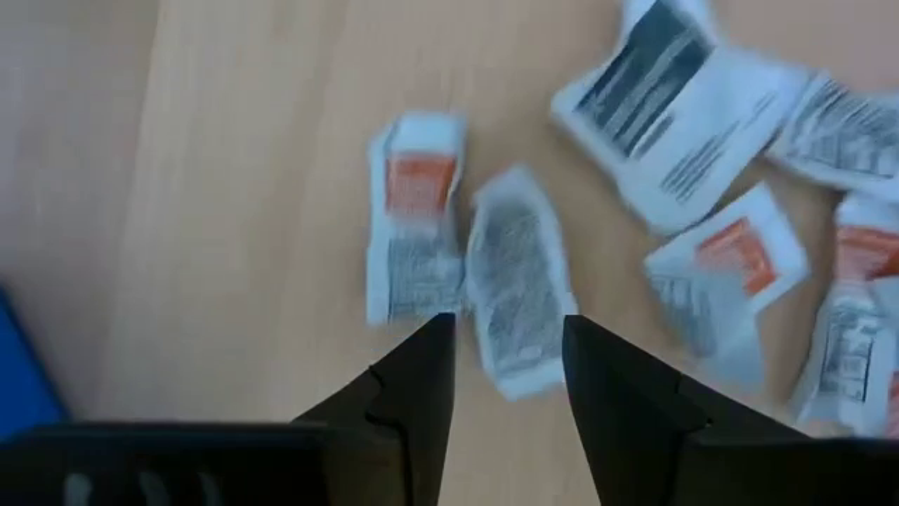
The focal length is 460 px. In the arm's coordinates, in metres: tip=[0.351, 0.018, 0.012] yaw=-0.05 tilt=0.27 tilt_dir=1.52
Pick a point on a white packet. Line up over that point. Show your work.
White packet: at (516, 264)
Spot straight below the gripper: (491, 326)
Error right in the image ≈ 0.006 m
Error up in the image ≈ 0.016 m
Image right, in the arm's axes = (cos(yaw), sin(yaw)) = (cos(-0.05), sin(-0.05)) = (0.999, -0.050)
Image up, in the arm's axes = (-sin(yaw), cos(yaw)) = (0.050, 0.999)
Move = error right × image right + error up × image up = 0.006 × (0.999, -0.050) + 0.016 × (0.050, 0.999) = (0.007, 0.016) m
Goal = tip + move = (0.351, 0.018) + (0.007, 0.016) = (0.358, 0.034) m
Length of the move = √(0.007² + 0.016²) = 0.017 m
Lined up before moving (within 0.02 m)? 0.017 < 0.02, so yes
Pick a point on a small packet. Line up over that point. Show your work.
Small packet: at (672, 114)
Spot straight below the gripper: (491, 326)
Error right in the image ≈ 0.046 m
Error up in the image ≈ 0.055 m
Image right, in the arm's axes = (cos(yaw), sin(yaw)) = (cos(-0.05), sin(-0.05)) = (0.999, -0.050)
Image up, in the arm's axes = (-sin(yaw), cos(yaw)) = (0.050, 0.999)
Move = error right × image right + error up × image up = 0.046 × (0.999, -0.050) + 0.055 × (0.050, 0.999) = (0.049, 0.053) m
Goal = tip + move = (0.351, 0.018) + (0.049, 0.053) = (0.400, 0.071) m
Length of the move = √(0.049² + 0.053²) = 0.072 m
Lined up before moving (within 0.02 m)? 0.072 ≥ 0.02, so no
